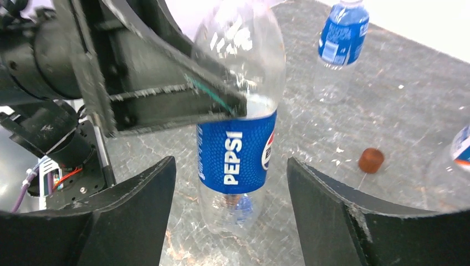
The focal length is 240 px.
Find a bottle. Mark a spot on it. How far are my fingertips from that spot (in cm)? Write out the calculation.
Where the fingertips would meet: at (231, 160), depth ~ 15.0 cm
Bottle: at (346, 25), depth ~ 33.7 cm
Forward = object depth - fingertip depth = 33.7 - 15.0 = 18.7 cm
Right of the fingertips ~ 16.1 cm
Down from the fingertips ~ -17.1 cm
Distance = sqrt(forward**2 + right**2 + down**2) = sqrt(18.7**2 + 16.1**2 + (-17.1)**2) = 30.0 cm
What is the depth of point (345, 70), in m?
0.396
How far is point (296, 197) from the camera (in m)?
0.127
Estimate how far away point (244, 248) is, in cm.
32.5
